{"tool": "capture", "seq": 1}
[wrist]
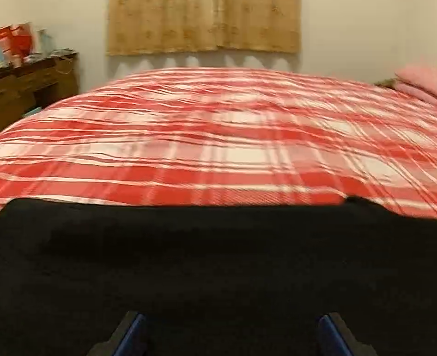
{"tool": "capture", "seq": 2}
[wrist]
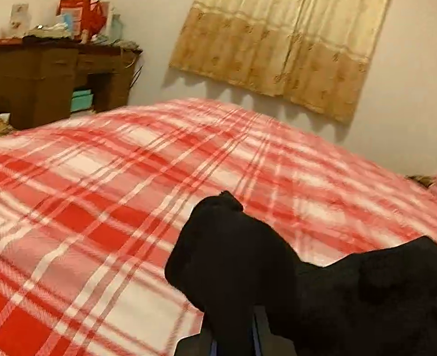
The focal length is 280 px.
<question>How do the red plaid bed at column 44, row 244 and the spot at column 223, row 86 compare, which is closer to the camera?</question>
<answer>The red plaid bed at column 44, row 244</answer>
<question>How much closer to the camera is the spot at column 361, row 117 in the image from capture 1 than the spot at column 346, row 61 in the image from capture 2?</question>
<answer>56.1 inches</answer>
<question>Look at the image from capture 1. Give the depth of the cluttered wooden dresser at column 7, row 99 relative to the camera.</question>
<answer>Roughly 54.2 inches</answer>
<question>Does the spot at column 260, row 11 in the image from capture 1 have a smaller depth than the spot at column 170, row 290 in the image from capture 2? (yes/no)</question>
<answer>No</answer>
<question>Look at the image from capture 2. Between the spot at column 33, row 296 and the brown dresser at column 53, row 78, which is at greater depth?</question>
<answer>The brown dresser at column 53, row 78</answer>
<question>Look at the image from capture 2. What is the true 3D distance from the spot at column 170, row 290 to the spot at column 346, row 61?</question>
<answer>Roughly 89.5 inches</answer>
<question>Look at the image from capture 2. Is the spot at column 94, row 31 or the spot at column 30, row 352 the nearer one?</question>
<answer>The spot at column 30, row 352</answer>
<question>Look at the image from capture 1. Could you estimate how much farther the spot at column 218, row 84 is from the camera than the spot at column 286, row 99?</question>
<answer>Roughly 6.1 inches</answer>
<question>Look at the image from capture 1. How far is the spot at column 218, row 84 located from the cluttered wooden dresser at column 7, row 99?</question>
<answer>Roughly 57.4 inches</answer>
